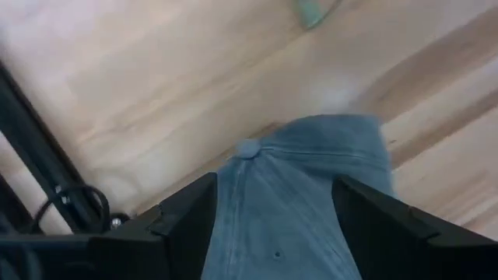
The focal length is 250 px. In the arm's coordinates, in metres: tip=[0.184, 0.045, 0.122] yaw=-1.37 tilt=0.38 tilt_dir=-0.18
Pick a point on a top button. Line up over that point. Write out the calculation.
Top button: at (250, 146)
Spot straight below the gripper: (254, 172)
Offset right in the picture ≈ -0.001 m
Offset up in the picture ≈ 0.016 m
Picture right, in the arm's axes = (cos(yaw), sin(yaw)) = (cos(-1.37), sin(-1.37)) = (0.199, -0.980)
Picture up, in the arm's axes = (-sin(yaw), cos(yaw)) = (0.980, 0.199)
Move = offset right · picture right + offset up · picture up = -0.001 · (0.199, -0.980) + 0.016 · (0.980, 0.199) = (0.015, 0.004) m
Target = tip + move = (0.184, 0.045) + (0.015, 0.004) = (0.199, 0.049) m
Distance to move = √(0.015² + 0.004²) = 0.016 m
Lined up before the move (within 0.02 m)? 0.016 < 0.02, so yes
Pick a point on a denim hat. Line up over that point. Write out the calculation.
Denim hat: at (277, 239)
Spot straight below the gripper: (254, 172)
Offset right in the picture ≈ 0.013 m
Offset up in the picture ≈ -0.040 m
Picture right, in the arm's axes = (cos(yaw), sin(yaw)) = (cos(-1.37), sin(-1.37)) = (0.199, -0.980)
Picture up, in the arm's axes = (-sin(yaw), cos(yaw)) = (0.980, 0.199)
Move = offset right · picture right + offset up · picture up = 0.013 · (0.199, -0.980) + (-0.040) · (0.980, 0.199) = (-0.037, -0.021) m
Target = tip + move = (0.184, 0.045) + (-0.037, -0.021) = (0.147, 0.024) m
Distance to move = √((-0.037)² + (-0.021)²) = 0.043 m
Lined up before the move (within 0.02 m)? 0.043 ≥ 0.02, so no
